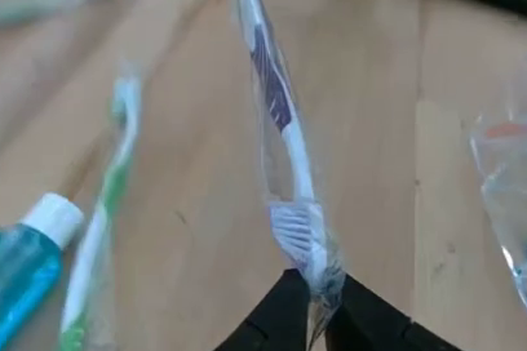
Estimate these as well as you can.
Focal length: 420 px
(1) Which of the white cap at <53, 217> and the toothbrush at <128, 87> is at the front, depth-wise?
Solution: white cap
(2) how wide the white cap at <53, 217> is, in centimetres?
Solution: 2.2
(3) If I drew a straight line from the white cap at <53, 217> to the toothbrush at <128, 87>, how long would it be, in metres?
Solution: 0.119
